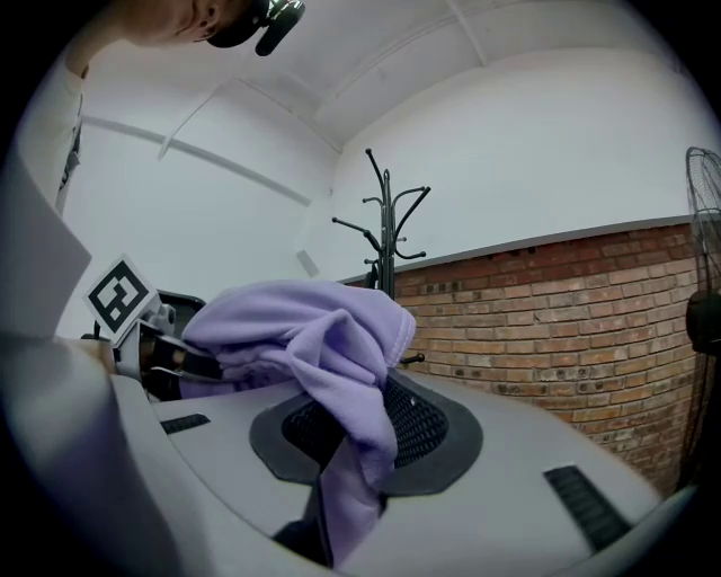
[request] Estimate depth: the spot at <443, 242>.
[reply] 708mm
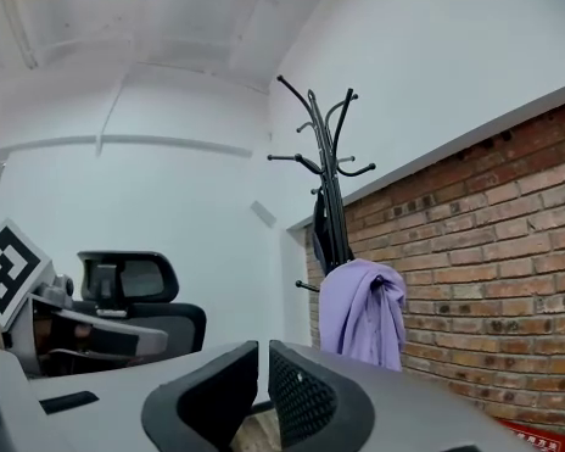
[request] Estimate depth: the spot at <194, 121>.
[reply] 1378mm
